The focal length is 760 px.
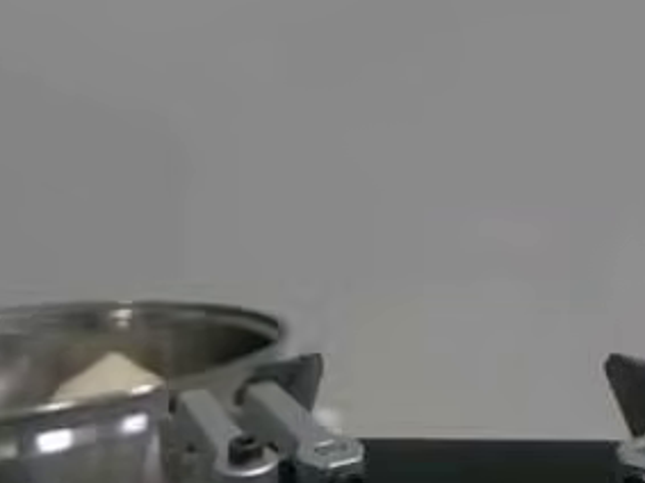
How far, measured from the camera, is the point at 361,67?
628 millimetres

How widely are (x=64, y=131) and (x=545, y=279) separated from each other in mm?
485

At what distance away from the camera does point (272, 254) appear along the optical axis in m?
0.68

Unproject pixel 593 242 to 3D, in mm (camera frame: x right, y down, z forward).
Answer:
(207, 1, 555)

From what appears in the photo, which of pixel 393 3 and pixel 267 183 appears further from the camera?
pixel 267 183

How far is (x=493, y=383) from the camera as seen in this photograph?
0.60 m

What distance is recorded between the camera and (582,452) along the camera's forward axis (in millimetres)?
160

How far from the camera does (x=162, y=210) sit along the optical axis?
28.57 inches

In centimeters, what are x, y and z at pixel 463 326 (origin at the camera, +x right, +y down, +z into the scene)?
(11.5, 6.9, 60.6)

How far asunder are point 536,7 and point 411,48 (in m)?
0.11

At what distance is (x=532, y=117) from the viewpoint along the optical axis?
56.8 cm

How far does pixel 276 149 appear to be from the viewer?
66.9 centimetres

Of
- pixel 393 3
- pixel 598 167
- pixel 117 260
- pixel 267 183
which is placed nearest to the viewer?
pixel 598 167

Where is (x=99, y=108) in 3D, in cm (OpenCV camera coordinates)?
(-20.9, -12.8, 75.1)

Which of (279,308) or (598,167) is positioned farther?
(279,308)

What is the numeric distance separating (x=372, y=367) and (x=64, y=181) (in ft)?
1.18

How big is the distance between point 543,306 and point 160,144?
1.242 feet

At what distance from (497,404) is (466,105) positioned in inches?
9.46

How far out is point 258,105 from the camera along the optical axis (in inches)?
26.53

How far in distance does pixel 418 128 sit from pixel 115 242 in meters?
0.32

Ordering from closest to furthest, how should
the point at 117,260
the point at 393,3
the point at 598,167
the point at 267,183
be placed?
the point at 598,167
the point at 393,3
the point at 267,183
the point at 117,260

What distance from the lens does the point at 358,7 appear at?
625mm

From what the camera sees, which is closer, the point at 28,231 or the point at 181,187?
the point at 181,187
